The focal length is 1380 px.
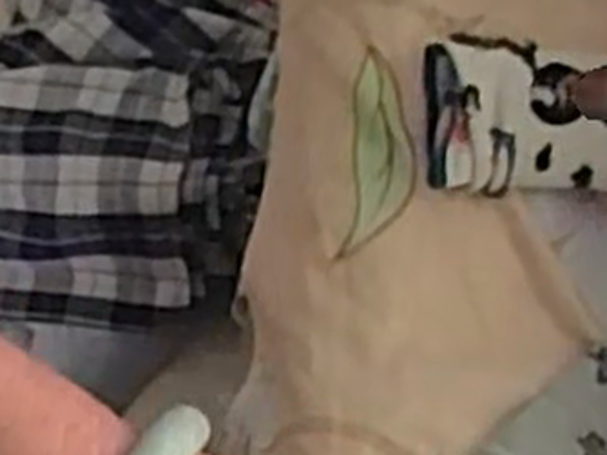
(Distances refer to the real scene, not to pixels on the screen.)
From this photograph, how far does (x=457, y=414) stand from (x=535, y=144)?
148 millimetres

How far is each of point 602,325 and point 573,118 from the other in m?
0.111

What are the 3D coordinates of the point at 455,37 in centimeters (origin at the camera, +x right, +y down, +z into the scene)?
(8.4, -10.5, 75.5)

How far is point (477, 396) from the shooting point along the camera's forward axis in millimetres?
710

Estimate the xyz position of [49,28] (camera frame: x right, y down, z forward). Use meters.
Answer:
(-0.227, -0.178, 1.226)

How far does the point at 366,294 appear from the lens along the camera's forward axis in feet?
2.445

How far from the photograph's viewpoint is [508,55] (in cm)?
73.3

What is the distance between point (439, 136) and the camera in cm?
74.1

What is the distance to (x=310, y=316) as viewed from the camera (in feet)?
2.477

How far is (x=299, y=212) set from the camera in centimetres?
79.5

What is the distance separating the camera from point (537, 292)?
719 mm

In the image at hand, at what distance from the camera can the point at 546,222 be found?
2.423 ft

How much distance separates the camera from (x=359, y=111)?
2.536ft

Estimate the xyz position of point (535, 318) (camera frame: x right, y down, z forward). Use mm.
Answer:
(120, 46, 716)

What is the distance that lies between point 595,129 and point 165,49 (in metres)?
0.553

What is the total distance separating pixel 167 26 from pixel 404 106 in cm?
49.8
